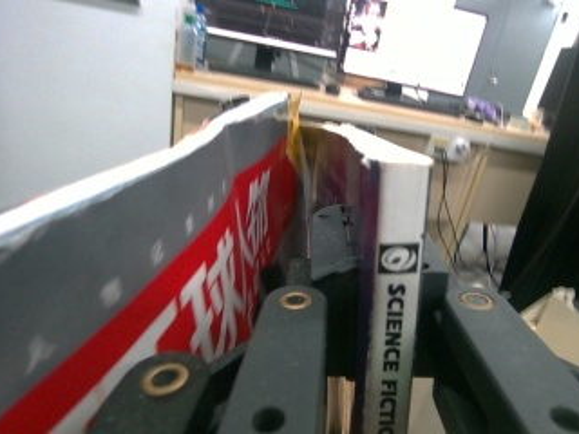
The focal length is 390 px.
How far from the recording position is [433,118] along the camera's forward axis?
1495 millimetres

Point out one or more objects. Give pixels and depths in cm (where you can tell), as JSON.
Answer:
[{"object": "red-lettered magazine", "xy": [161, 263]}, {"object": "white-spined book", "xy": [398, 299], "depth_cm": 6.8}]

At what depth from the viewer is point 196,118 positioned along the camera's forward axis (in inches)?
53.94

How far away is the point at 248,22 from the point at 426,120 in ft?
2.678

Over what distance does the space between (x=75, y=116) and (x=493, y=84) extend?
3.558 meters

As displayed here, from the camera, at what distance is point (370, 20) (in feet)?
5.313

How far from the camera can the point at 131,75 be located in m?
1.275

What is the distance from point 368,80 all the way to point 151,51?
931 mm

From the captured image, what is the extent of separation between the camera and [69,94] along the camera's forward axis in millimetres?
1286

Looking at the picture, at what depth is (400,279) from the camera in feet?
0.220

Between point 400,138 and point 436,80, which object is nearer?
point 400,138

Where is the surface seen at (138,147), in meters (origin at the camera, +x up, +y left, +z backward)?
(0.238, 0.512, -1.381)

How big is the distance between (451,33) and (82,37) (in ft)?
4.699

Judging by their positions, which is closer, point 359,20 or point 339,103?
point 339,103

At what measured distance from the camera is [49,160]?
1374mm

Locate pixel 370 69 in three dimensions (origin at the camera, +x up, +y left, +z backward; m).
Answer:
(0.655, -0.358, -1.717)

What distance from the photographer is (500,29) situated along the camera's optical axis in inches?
132.18

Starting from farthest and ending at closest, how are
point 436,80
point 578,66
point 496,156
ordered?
point 436,80 → point 496,156 → point 578,66
